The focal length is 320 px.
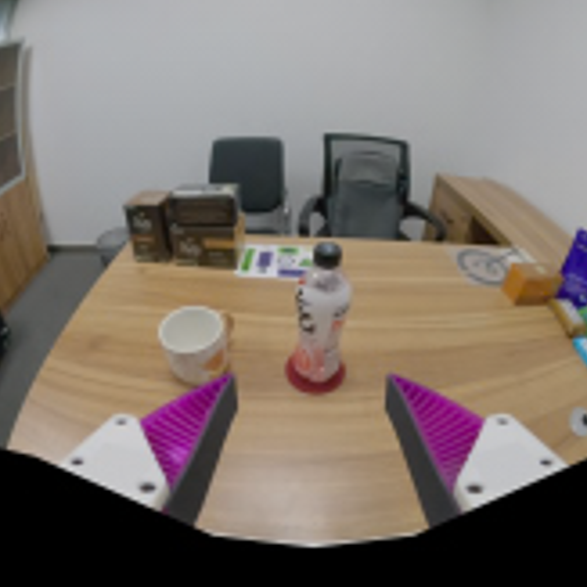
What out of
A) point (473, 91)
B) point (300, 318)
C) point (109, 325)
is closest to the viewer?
point (300, 318)

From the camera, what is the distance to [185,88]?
56.38 inches

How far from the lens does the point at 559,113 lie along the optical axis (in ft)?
2.727

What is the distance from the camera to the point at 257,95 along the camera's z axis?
1478 millimetres

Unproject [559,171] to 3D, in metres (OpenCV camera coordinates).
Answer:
(1.200, -0.519, 0.945)

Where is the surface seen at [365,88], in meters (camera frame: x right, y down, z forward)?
(0.387, -1.126, 1.440)

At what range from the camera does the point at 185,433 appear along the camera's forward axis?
0.106m

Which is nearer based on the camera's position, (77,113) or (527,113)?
(527,113)

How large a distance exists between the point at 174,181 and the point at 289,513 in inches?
74.60

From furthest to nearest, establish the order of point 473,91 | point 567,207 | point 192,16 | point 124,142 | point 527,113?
point 124,142 → point 473,91 → point 192,16 → point 527,113 → point 567,207

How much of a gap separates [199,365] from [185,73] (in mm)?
1718

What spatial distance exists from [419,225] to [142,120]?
192.7 cm

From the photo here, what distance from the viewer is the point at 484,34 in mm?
1121

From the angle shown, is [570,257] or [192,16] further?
[192,16]

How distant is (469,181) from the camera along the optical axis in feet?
4.428

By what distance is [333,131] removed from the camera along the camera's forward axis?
1.599 m

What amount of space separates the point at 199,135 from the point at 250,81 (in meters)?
0.429

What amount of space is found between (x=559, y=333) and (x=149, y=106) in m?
2.119

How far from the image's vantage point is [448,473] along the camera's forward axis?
0.251ft

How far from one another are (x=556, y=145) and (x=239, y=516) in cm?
167.9

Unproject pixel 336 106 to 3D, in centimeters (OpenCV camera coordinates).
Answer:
(22.9, -103.0, 151.3)

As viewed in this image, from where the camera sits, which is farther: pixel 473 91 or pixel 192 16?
pixel 473 91

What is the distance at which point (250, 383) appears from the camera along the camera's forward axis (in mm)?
449
